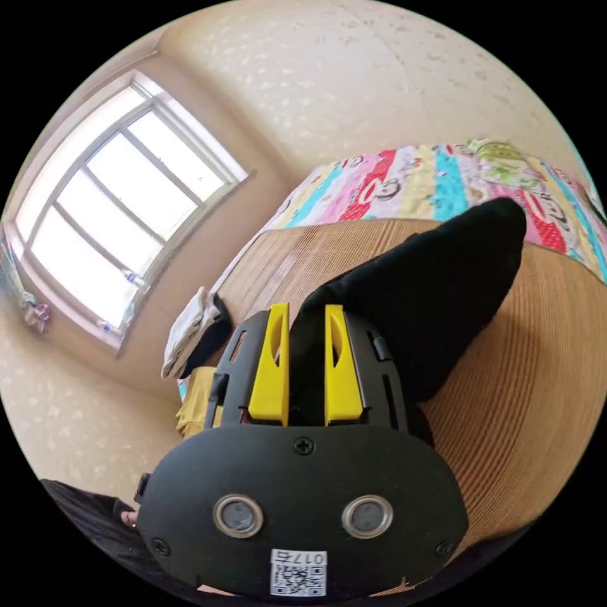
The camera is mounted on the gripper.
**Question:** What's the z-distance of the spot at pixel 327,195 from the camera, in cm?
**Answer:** From the viewpoint of this photo, the spot at pixel 327,195 is 75.4 centimeters away.

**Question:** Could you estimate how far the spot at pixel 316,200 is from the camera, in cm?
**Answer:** In camera coordinates, the spot at pixel 316,200 has a depth of 78.4 centimeters.

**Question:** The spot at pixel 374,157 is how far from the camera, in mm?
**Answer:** Looking through the camera, the spot at pixel 374,157 is about 746 millimeters away.

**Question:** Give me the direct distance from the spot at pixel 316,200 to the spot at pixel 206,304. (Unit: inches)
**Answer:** The direct distance between the spot at pixel 316,200 and the spot at pixel 206,304 works out to 27.5 inches.

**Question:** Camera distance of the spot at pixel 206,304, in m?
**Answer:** The range from the camera to the spot at pixel 206,304 is 0.613 meters.

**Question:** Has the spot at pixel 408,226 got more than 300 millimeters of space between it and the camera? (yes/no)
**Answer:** Yes

